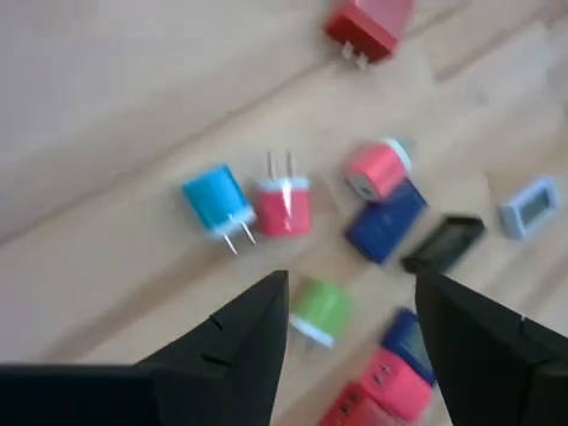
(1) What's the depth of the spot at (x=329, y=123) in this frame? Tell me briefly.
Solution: Around 10.2 in.
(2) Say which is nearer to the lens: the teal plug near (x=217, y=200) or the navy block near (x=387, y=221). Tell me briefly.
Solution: The teal plug, I think.
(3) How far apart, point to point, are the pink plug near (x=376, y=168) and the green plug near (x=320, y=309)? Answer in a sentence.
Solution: It comes to 3.8 in.
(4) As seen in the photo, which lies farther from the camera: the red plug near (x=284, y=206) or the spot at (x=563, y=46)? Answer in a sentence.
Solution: The spot at (x=563, y=46) is further.
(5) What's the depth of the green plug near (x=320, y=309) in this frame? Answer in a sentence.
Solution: The green plug near (x=320, y=309) sits about 9.3 in away.
